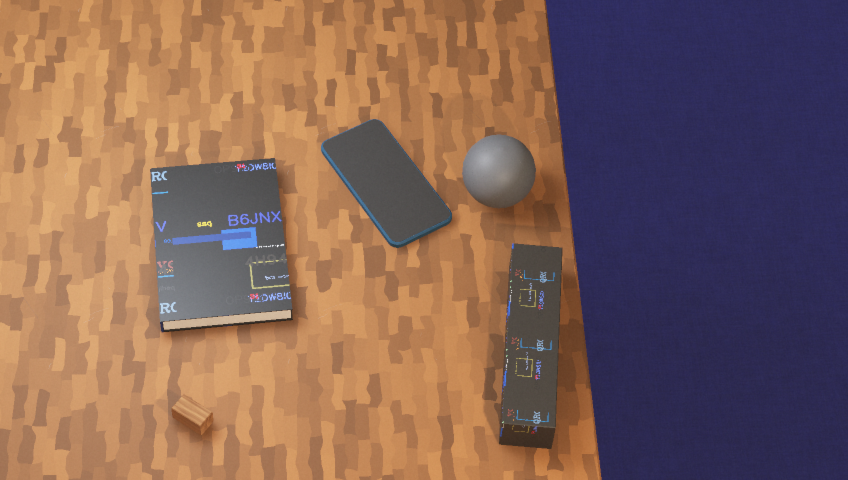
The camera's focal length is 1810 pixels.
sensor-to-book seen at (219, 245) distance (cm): 168
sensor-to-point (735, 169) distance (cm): 270
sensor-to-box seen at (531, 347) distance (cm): 161
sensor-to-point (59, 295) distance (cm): 166
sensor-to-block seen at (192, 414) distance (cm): 158
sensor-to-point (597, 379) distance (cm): 248
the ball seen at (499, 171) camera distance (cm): 169
